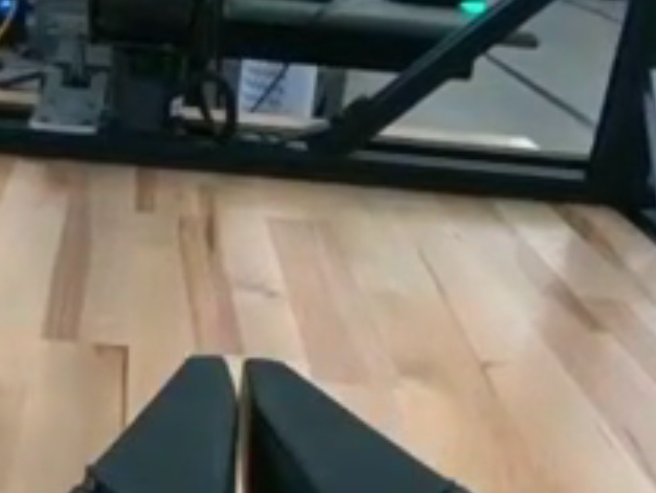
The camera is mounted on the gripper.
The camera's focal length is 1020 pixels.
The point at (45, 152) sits fifty-two centimetres from the camera.
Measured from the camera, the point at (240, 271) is forty-four centimetres away.
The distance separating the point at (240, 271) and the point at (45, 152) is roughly fifteen centimetres.
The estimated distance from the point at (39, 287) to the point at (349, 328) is thirteen centimetres.
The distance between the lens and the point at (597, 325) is forty-six centimetres.
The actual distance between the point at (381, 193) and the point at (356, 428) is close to forty-six centimetres.
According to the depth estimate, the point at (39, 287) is forty centimetres from the camera.
